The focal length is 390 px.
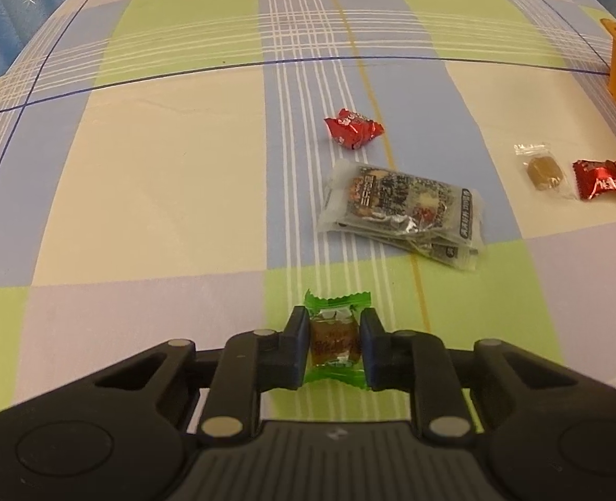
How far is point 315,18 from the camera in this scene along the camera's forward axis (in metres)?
0.31

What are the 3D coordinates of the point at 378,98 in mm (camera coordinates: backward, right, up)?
(-258, 49, 107)

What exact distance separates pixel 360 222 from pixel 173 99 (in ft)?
0.56

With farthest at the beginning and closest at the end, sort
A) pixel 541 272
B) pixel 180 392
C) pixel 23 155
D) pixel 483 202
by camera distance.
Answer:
pixel 23 155, pixel 483 202, pixel 541 272, pixel 180 392

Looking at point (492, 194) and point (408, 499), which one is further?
point (492, 194)

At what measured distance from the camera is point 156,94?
0.860 ft

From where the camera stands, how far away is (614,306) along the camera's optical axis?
18.0 cm

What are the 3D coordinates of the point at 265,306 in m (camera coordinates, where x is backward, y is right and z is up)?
(-0.189, -0.021, -0.027)

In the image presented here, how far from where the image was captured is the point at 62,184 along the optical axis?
22.5 centimetres

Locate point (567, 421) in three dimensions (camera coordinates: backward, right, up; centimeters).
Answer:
(-5.4, 4.6, -3.2)

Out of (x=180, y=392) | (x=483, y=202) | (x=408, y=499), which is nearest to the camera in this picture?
(x=408, y=499)

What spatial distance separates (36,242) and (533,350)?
29.6 centimetres

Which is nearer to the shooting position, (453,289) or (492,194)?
(453,289)

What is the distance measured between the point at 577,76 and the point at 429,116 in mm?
195

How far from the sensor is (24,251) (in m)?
0.20

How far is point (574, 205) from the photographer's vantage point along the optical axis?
0.704 ft

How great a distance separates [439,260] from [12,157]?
12.54 inches

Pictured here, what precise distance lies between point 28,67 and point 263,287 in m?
0.35

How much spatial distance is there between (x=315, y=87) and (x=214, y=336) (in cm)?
18.4

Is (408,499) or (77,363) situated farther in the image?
(77,363)

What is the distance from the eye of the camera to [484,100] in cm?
25.9

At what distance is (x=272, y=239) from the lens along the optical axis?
0.676ft

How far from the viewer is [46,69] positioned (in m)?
0.29
